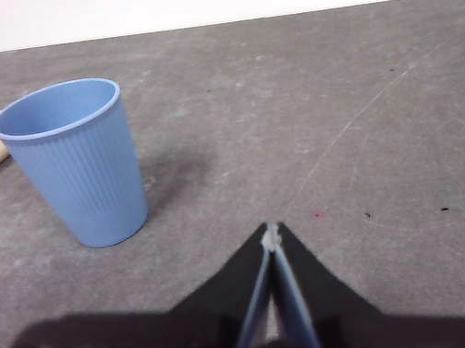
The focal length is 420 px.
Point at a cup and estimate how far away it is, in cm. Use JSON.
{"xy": [65, 133], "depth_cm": 24.9}
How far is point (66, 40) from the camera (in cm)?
78.6
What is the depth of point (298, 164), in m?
0.36
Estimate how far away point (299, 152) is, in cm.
37.6
